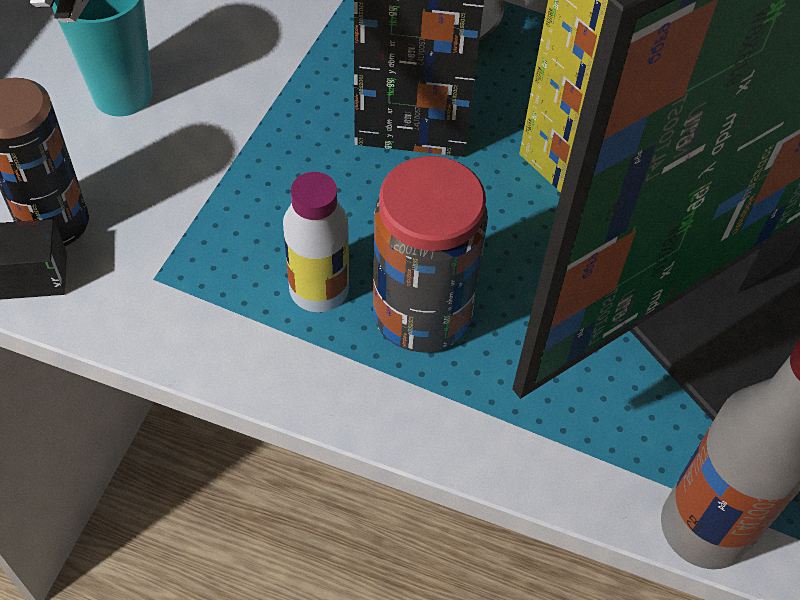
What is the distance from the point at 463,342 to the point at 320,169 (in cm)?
19.0

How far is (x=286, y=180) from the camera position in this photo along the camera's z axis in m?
0.876

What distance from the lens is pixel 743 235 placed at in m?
0.693

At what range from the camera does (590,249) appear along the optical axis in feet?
1.841

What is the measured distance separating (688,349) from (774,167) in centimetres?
19.3

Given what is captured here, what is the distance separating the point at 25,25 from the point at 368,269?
38.7cm

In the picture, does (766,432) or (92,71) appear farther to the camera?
(92,71)

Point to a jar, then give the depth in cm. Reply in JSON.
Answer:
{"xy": [427, 252], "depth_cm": 69.2}

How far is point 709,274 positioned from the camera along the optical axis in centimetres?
71.0

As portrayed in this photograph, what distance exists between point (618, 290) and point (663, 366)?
0.182m

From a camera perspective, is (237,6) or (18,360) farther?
(18,360)

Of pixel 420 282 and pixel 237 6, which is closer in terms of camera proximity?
pixel 420 282

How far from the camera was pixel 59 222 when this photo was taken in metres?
0.808

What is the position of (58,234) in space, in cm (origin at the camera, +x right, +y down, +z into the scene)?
(-24.7, -4.7, 80.7)

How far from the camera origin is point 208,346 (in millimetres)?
794

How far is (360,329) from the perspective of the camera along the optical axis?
0.805 m

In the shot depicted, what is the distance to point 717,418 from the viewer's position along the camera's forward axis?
24.54 inches

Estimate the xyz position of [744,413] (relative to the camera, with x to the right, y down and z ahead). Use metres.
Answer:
(0.184, 0.061, 0.597)
